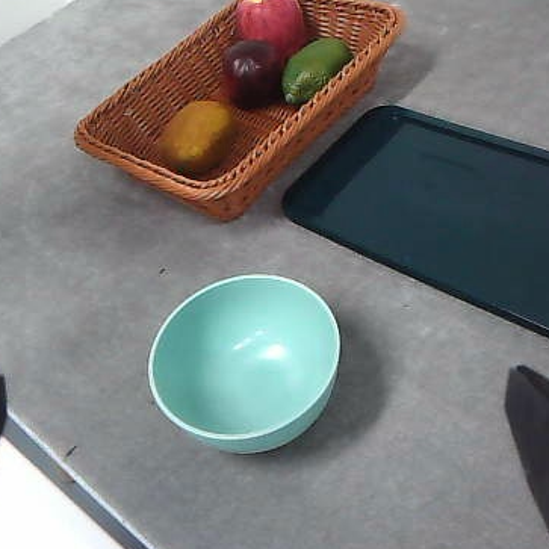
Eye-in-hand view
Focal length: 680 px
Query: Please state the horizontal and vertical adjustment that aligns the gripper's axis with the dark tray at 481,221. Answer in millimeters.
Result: right by 172 millimeters and down by 113 millimeters
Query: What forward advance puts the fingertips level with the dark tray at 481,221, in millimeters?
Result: about 382 millimeters
